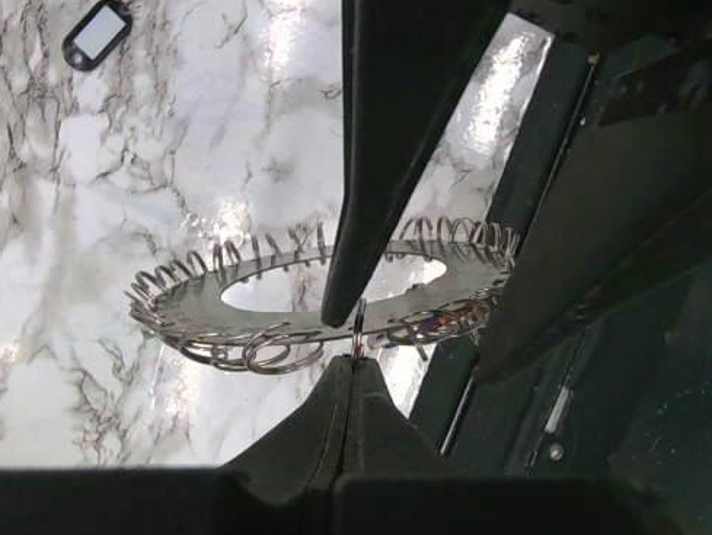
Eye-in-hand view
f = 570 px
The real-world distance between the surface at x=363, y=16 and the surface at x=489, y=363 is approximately 3.2 inches.
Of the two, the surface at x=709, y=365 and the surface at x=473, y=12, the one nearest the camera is the surface at x=473, y=12.
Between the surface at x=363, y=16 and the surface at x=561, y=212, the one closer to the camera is the surface at x=363, y=16.
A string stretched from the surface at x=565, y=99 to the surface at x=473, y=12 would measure 13.7 inches.
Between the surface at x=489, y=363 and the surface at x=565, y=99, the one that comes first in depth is the surface at x=489, y=363.
